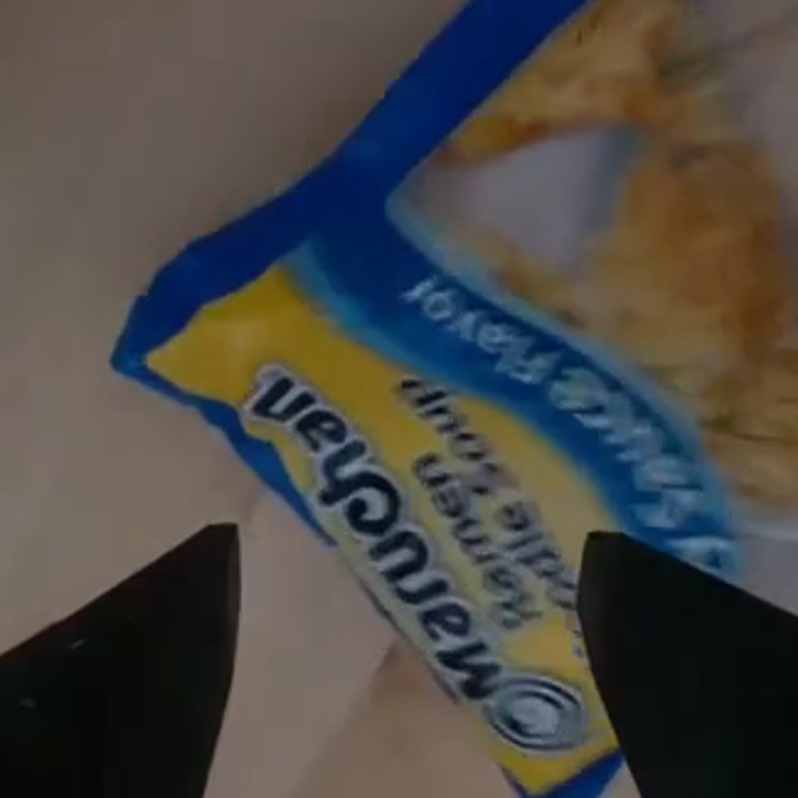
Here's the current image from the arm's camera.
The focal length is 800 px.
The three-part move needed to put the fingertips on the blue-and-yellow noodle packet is 0.7 inches to the right, 1.0 inches up and 1.2 inches forward.
